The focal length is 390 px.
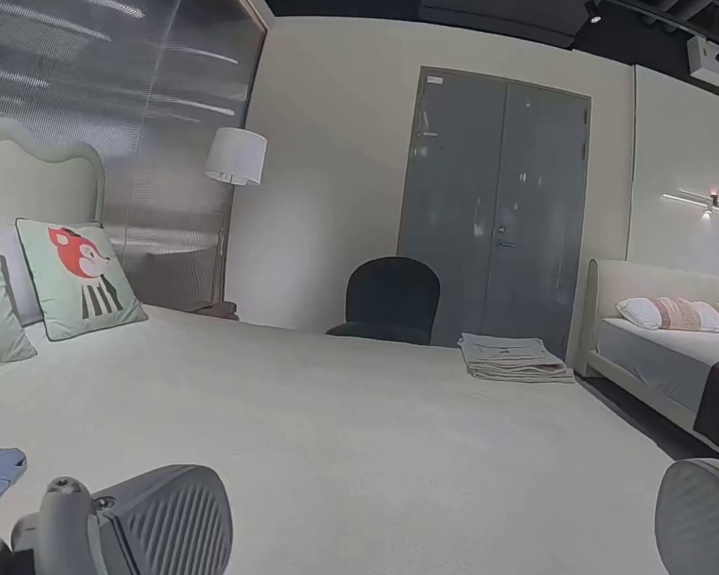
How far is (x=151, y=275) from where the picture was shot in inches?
82.78

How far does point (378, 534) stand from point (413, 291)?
5.278 feet

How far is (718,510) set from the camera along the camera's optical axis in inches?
3.26

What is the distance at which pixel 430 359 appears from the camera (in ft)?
3.73

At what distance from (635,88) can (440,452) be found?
3.48 metres

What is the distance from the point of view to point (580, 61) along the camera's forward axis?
2.49m

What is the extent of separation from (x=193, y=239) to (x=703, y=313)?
12.016 feet

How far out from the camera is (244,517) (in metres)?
0.40

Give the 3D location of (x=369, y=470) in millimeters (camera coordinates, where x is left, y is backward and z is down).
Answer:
(-4, -529, 266)

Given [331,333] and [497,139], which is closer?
[331,333]

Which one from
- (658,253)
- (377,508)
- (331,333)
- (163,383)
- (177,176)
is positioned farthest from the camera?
(658,253)

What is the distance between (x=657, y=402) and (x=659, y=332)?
1.915ft

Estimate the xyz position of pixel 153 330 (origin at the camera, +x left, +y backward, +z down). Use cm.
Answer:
(66.3, -114.0, 13.7)

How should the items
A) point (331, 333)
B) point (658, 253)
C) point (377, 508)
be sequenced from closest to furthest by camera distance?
point (377, 508) < point (331, 333) < point (658, 253)

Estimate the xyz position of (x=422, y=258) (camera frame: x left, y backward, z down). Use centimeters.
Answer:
(-46.4, -282.3, -21.7)

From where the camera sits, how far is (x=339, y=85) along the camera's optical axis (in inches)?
109.74

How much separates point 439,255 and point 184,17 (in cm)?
238.7

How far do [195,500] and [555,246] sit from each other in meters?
3.02

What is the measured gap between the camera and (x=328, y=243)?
113.20 inches

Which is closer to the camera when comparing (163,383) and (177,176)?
(163,383)

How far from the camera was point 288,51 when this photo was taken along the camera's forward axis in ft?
9.26

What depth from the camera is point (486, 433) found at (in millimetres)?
656
